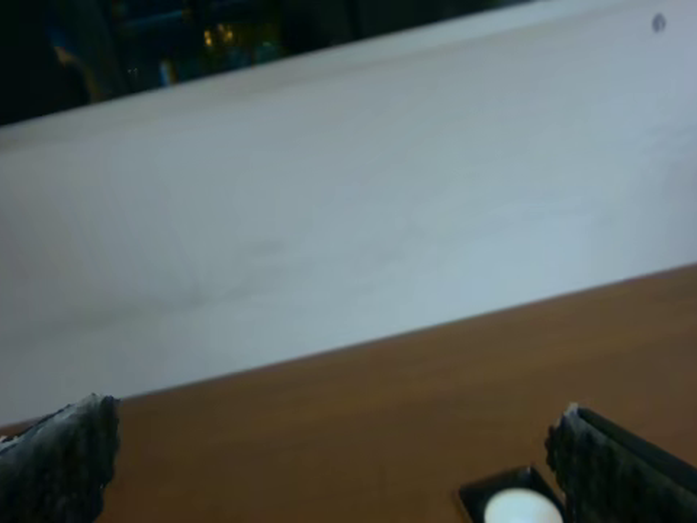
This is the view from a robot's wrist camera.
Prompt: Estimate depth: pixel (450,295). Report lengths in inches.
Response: 26 inches from the camera.

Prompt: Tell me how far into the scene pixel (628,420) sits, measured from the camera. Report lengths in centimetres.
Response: Close to 44 centimetres.

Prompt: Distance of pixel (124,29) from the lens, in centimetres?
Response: About 53 centimetres.

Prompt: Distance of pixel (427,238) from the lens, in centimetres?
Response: It's 64 centimetres away.

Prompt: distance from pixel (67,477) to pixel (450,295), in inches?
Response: Best guess: 24 inches.

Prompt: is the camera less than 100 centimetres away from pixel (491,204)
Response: yes

